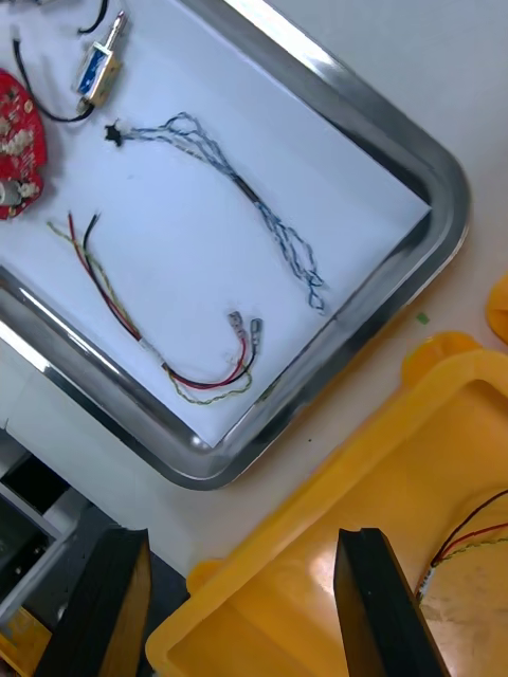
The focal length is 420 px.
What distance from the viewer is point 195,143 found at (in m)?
0.254

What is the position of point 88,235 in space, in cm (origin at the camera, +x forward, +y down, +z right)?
(28.5, -7.0, -10.7)

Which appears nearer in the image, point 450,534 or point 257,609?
point 450,534

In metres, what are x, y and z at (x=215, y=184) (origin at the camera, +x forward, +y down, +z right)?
(0.258, -0.095, -0.018)

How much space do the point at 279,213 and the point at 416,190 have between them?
77 mm

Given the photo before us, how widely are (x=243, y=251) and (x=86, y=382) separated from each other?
0.141 metres

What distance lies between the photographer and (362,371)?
0.271 m

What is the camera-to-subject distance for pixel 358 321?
0.238 meters

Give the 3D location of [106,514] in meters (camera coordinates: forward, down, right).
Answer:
(0.359, 0.153, -0.120)

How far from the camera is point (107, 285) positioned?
0.956ft

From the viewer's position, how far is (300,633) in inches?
13.08

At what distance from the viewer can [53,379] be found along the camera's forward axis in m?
0.287

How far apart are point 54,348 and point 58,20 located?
0.680 feet

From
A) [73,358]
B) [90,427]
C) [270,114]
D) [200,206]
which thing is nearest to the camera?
[270,114]

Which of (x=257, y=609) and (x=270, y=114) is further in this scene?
(x=257, y=609)

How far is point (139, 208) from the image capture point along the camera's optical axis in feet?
0.894

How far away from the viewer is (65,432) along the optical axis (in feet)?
1.111

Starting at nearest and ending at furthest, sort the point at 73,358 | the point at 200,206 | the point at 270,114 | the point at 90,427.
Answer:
the point at 270,114
the point at 200,206
the point at 73,358
the point at 90,427

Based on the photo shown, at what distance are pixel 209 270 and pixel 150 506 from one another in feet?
0.655

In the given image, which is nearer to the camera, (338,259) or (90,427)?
(338,259)

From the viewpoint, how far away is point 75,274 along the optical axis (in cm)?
29.5

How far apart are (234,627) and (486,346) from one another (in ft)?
0.939

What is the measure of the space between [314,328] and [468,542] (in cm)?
18.1
